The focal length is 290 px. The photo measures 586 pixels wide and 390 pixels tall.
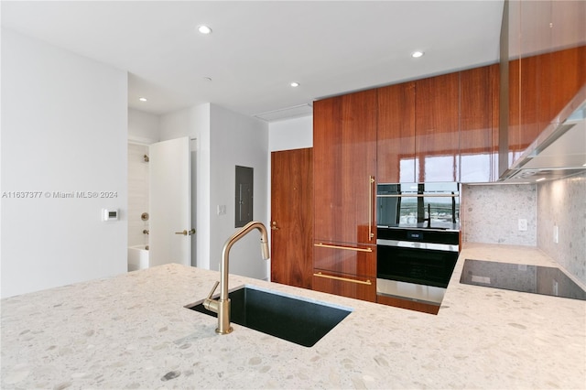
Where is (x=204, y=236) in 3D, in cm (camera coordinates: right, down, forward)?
(-103, 49, 333)

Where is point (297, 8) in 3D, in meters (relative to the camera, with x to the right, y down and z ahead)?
(0.02, -1.07, 1.64)

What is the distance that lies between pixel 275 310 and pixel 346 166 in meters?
1.83

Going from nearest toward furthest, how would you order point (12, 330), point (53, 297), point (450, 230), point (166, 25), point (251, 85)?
1. point (12, 330)
2. point (53, 297)
3. point (166, 25)
4. point (450, 230)
5. point (251, 85)

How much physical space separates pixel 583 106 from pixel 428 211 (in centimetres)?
221

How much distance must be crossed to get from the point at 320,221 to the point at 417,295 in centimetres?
110

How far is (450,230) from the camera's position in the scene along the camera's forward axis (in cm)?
230

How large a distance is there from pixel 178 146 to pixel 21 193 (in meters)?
1.65

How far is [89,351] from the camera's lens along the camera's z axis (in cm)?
74

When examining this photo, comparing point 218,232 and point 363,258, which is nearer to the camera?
point 363,258

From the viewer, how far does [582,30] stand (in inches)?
15.3

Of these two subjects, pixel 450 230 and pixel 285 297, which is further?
pixel 450 230

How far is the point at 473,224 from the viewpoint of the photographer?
97.2 inches

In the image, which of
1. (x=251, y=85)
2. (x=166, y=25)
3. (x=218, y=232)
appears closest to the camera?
(x=166, y=25)

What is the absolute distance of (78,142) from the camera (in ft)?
7.14

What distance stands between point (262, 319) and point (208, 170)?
2.35 m

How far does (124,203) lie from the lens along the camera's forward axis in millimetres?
2461

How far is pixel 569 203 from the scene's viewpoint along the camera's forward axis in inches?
57.2

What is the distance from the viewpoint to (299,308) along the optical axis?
3.94 feet

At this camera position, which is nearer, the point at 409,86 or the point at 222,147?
the point at 409,86

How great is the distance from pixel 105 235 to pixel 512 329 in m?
2.64

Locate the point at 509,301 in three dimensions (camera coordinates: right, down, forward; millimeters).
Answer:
(830, 409, 1094)

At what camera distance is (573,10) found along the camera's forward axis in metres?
0.43
